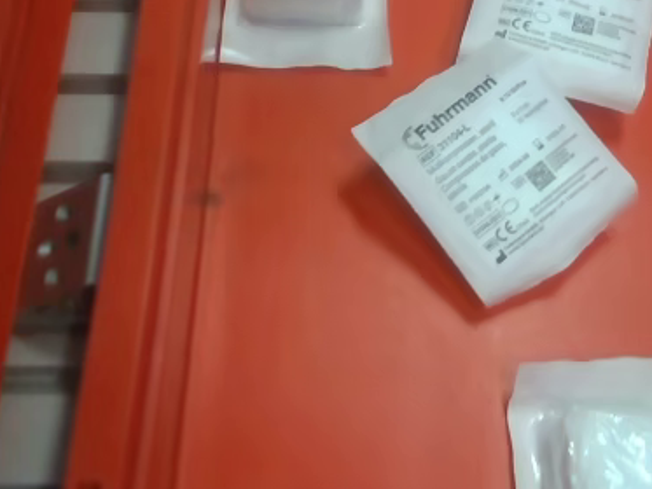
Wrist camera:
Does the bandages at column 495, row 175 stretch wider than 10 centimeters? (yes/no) No.
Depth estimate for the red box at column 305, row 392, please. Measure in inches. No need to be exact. 15 inches.
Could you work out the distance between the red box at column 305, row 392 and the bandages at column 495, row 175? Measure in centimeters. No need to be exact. 10 centimeters.
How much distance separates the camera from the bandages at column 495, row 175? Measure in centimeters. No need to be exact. 38 centimeters.
